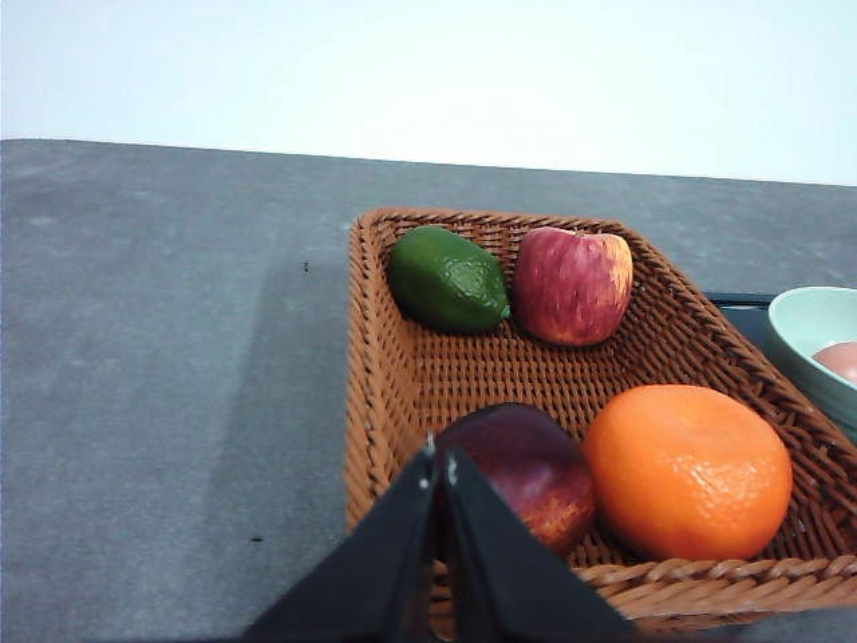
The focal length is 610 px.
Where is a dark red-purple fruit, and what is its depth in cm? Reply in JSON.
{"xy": [525, 472], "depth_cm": 20.5}
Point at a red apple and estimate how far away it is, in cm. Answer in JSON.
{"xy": [572, 284], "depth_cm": 33.9}
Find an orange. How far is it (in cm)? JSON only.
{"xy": [686, 469], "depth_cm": 21.5}
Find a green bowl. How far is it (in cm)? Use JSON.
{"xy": [820, 328], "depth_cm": 37.7}
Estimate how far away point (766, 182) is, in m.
0.797
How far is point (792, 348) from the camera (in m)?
0.307
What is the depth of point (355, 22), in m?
0.630
